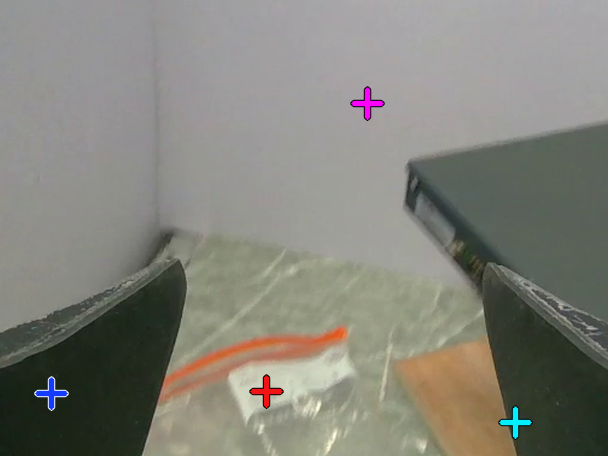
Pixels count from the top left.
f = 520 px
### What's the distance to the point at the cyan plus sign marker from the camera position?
11.5 cm

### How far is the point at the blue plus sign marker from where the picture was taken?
9.0 cm

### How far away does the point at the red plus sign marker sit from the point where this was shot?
55.8 cm

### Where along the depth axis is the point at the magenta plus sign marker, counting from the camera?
62.9 cm

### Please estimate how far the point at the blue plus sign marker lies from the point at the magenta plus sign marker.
58.1 cm

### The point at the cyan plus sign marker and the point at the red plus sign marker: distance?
47.0 cm

